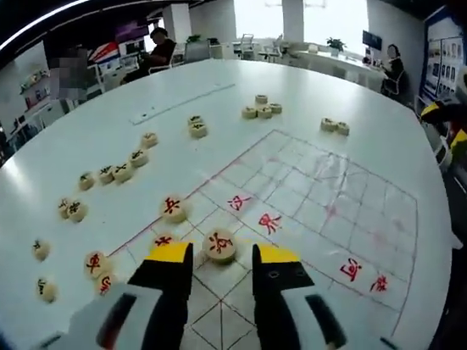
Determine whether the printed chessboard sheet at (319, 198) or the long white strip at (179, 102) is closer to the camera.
the printed chessboard sheet
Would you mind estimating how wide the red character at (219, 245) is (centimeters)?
around 2.5 centimeters
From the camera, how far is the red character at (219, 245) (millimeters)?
around 123 millimeters
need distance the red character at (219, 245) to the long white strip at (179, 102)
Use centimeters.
around 34.5 centimeters
